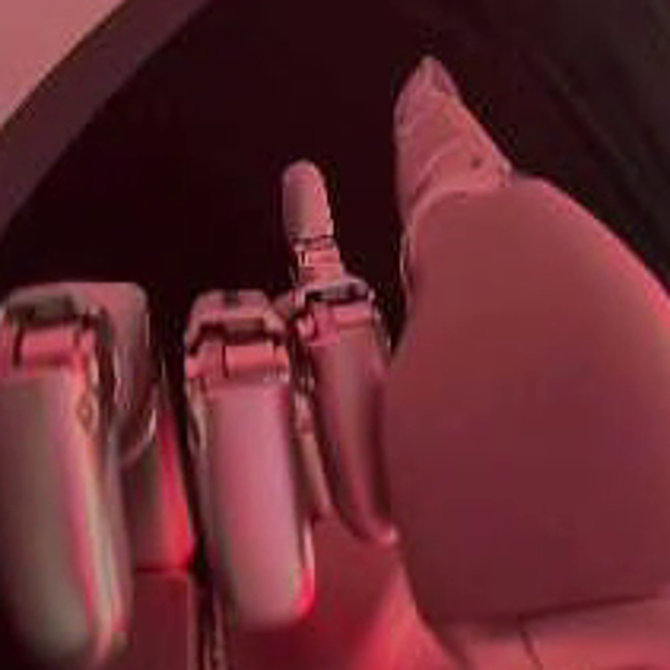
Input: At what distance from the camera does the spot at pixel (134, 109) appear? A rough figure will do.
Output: 27 centimetres
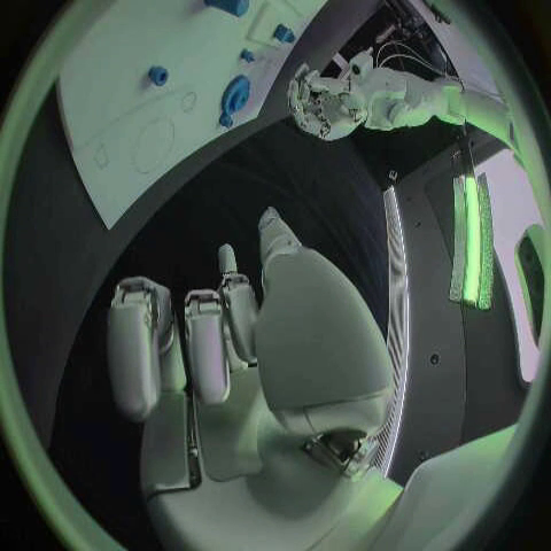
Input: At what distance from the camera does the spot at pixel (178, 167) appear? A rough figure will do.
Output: 22 centimetres
